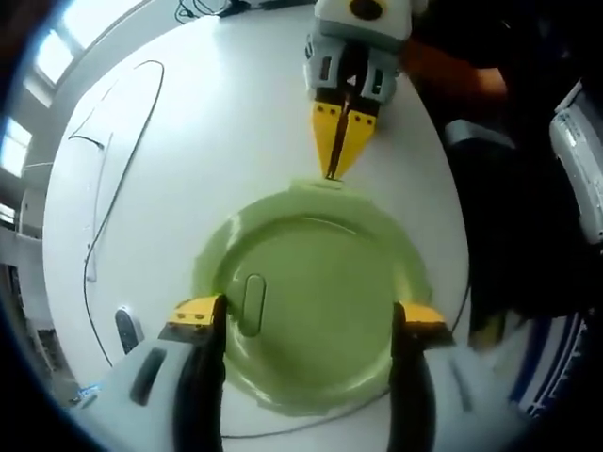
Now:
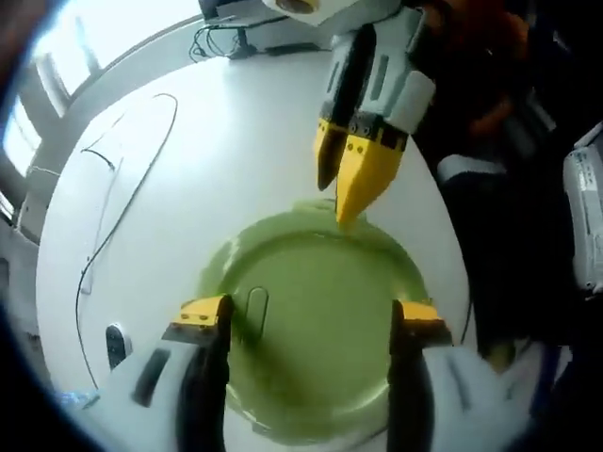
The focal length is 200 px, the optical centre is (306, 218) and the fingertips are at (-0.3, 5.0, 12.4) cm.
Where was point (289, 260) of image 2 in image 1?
[288, 243]
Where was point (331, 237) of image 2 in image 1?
[330, 221]
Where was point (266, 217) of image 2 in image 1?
[264, 196]
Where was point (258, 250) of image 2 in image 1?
[257, 232]
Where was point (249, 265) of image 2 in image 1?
[246, 250]
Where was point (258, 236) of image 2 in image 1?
[256, 218]
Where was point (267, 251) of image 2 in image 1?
[265, 234]
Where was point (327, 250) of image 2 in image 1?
[326, 234]
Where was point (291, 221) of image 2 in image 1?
[289, 203]
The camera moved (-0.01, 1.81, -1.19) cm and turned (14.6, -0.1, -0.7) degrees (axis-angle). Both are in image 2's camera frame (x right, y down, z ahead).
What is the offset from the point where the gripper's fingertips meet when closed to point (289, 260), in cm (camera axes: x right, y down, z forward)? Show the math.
Match in image 1: (288, 243)
Lens distortion: small
Corrected for the turn = (288, 243) rotated by (-14.6, 0.1, 0.7) degrees = (286, 297)
Parallax in y = 297 - 260 = 37 px
Pixels from centre = 297 - 218 = 79 px
Depth = (focal length · move down - pixels from centre · move ahead) / parallax = (200 · 1.81 - 79 · (-1.19)) / 37 = (362 - (-94.01)) / 37 = 456.01 / 37 = 12.3 cm
Right of the camera = (x - centre x) · depth / focal length = (289 - 306) · 12.3 / 200 = -1.0 cm
Down from the camera = (y - centre y) · depth / focal length = (260 - 218) · 12.3 / 200 = 2.6 cm
Offset = (right, down, depth) - fingertips = (-1.0, 2.6, 12.3) - (-0.3, 5.0, 12.4) = (-0.7, -2.4, -0.1) cm
Would the fingertips close on that exact spot? no
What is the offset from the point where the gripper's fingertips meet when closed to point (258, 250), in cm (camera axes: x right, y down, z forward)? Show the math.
Match in image 1: (257, 232)
Lens distortion: small
Corrected for the turn = (257, 232) rotated by (-14.6, 0.1, 0.7) degrees = (254, 285)
Parallax in y = 285 - 250 = 35 px
Pixels from centre = 285 - 218 = 67 px
Depth = (focal length · move down - pixels from centre · move ahead) / parallax = (200 · 1.81 - 67 · (-1.19)) / 35 = (362 - (-79.73)) / 35 = 441.73 / 35 = 12.6 cm
Right of the camera = (x - centre x) · depth / focal length = (258 - 306) · 12.6 / 200 = -3.0 cm
Down from the camera = (y - centre y) · depth / focal length = (250 - 218) · 12.6 / 200 = 2.0 cm
Offset = (right, down, depth) - fingertips = (-3.0, 2.0, 12.6) - (-0.3, 5.0, 12.4) = (-2.7, -3.0, 0.2) cm
Would the fingertips close on that exact spot? no
